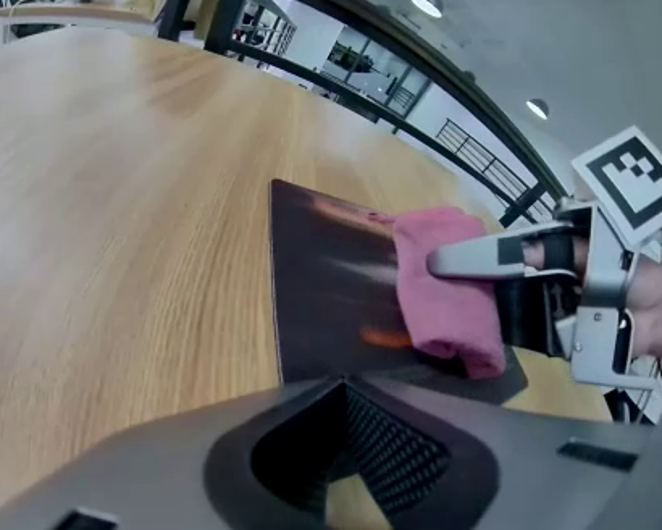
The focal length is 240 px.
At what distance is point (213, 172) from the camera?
0.166 m

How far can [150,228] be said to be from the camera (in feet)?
0.375

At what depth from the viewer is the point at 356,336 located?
139 mm

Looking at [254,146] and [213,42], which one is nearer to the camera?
[254,146]

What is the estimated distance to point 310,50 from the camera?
4.581 meters

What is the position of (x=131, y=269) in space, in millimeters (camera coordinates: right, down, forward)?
(-95, 3, 97)

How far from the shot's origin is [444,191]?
47.0cm

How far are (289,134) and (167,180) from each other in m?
0.179

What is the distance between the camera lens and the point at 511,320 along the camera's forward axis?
0.166 metres

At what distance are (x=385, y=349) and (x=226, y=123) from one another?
0.840 feet

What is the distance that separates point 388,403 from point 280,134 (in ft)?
0.922

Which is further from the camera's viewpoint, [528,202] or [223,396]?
[528,202]

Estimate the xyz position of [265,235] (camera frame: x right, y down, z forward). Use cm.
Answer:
(-4.3, -1.9, 15.4)

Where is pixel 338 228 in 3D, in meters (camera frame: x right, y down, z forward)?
(0.006, -0.030, 0.197)

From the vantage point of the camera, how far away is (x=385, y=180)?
1.064 ft

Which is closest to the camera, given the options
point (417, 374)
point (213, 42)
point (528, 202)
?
point (417, 374)

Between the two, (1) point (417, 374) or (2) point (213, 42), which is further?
(2) point (213, 42)

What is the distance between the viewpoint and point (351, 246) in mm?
190

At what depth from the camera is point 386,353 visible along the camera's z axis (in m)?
0.142

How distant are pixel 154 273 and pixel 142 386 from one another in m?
0.052

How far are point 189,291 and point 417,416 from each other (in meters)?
0.110

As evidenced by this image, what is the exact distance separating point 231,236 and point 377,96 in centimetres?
725.8

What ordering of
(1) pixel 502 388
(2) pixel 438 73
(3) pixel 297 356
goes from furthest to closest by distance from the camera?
1. (2) pixel 438 73
2. (1) pixel 502 388
3. (3) pixel 297 356
